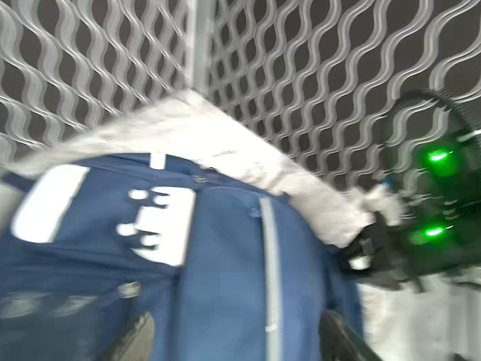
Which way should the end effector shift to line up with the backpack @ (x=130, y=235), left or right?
Left, that's it.
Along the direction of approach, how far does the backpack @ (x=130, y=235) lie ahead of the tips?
The backpack @ (x=130, y=235): 7.2 inches.
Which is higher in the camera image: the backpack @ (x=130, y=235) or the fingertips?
The backpack @ (x=130, y=235) is higher in the camera image.
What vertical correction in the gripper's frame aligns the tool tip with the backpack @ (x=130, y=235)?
It's 3.5 inches down in the gripper's frame.
